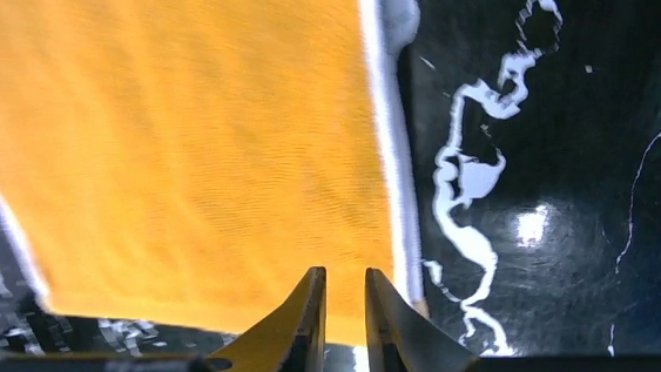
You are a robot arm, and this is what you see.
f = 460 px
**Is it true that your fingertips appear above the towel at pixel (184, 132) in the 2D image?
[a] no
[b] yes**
[a] no

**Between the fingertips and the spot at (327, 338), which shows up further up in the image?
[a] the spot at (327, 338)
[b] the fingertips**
[b] the fingertips

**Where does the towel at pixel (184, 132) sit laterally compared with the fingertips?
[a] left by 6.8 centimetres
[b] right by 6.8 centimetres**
[a] left by 6.8 centimetres

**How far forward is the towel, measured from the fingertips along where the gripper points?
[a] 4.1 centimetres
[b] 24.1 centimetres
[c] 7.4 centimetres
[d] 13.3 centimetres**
[c] 7.4 centimetres

